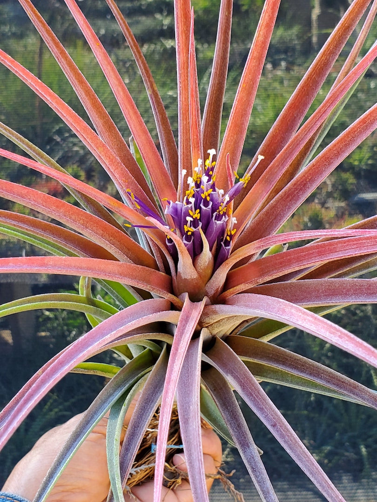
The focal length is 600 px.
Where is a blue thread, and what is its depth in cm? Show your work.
Pixel: (167, 446)
Endpoints: (150, 448), (183, 445)
Apparent span = √((183 − 150)² + (448 − 445)²) = 33 px
Real span ≈ 1.7 cm
Depth = focal length × real span / apparent span = 600 × 1.7 / 33 = 30.9 cm
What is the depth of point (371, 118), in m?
0.252
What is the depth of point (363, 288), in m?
0.245
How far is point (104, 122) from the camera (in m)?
0.274
